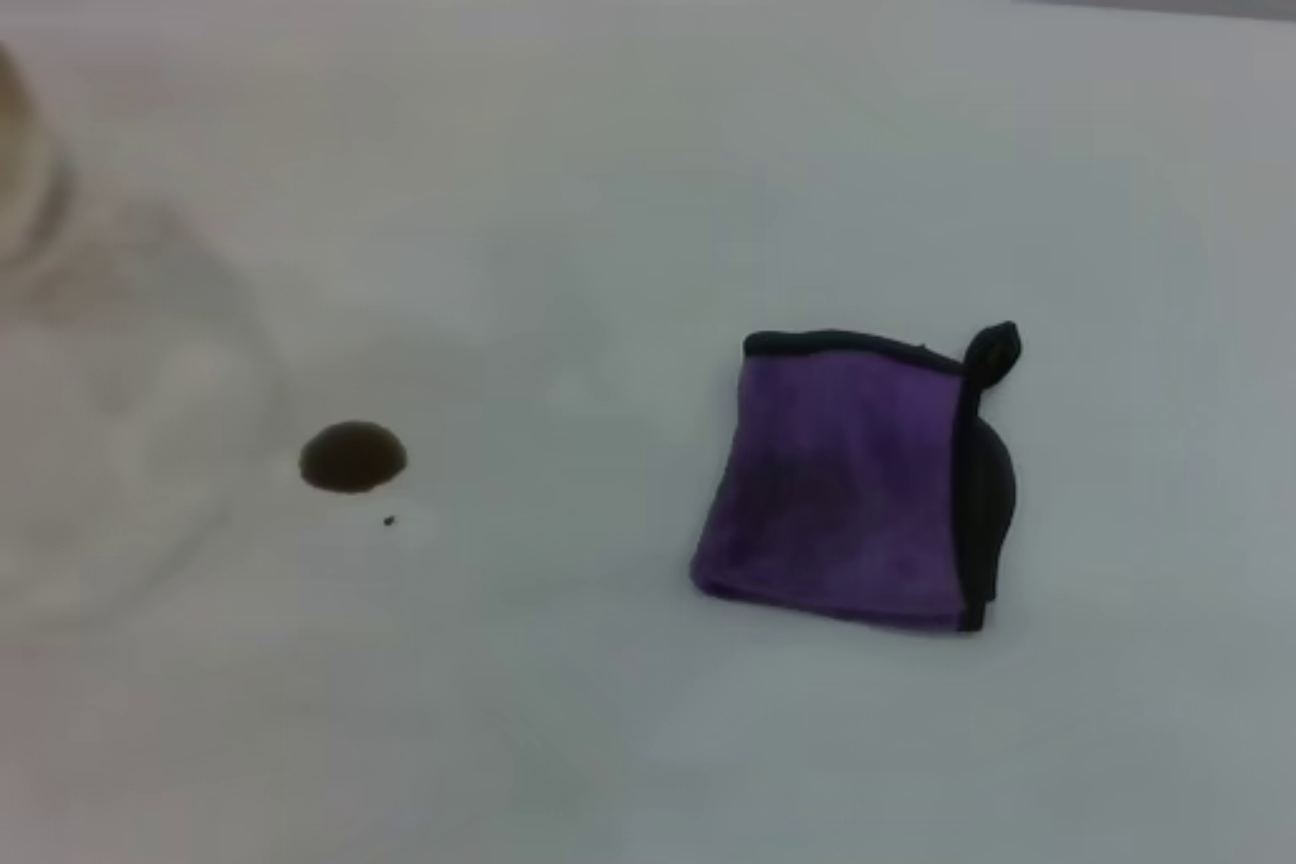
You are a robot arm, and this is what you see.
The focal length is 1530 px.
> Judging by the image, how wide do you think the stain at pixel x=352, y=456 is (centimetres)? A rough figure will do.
It measures about 4 cm.
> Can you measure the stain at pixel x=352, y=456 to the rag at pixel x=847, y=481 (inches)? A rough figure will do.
Close to 8 in.
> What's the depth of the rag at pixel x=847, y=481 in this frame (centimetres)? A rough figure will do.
Roughly 58 cm.
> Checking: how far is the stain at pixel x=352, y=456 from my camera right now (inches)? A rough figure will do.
Around 23 in.
